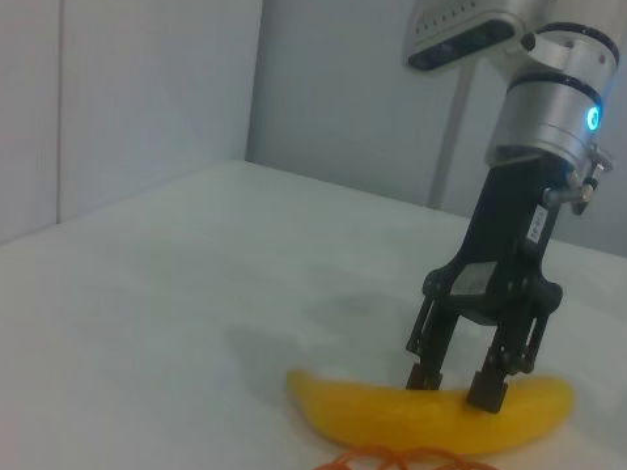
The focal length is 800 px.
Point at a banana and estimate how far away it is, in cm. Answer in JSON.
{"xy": [358, 415], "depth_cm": 44.8}
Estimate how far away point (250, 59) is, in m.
0.919
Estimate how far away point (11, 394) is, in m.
0.454
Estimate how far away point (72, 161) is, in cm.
67.6
